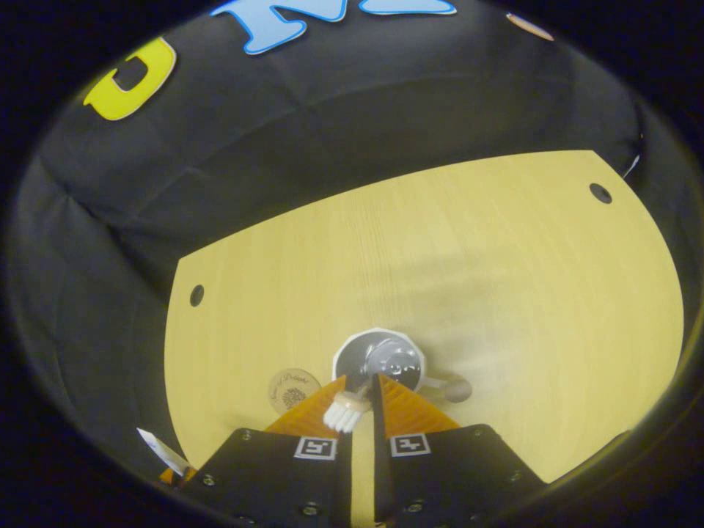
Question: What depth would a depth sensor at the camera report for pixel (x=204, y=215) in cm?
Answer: 59.8

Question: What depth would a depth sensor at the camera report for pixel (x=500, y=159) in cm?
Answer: 37.0

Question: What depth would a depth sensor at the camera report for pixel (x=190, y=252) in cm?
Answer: 73.5

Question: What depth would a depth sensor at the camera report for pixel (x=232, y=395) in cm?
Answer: 30.4

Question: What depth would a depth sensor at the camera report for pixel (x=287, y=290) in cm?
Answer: 37.0

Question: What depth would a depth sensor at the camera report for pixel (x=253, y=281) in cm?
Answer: 40.5

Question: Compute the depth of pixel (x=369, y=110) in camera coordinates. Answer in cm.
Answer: 35.9

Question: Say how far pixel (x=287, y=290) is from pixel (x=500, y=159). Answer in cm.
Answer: 48.5

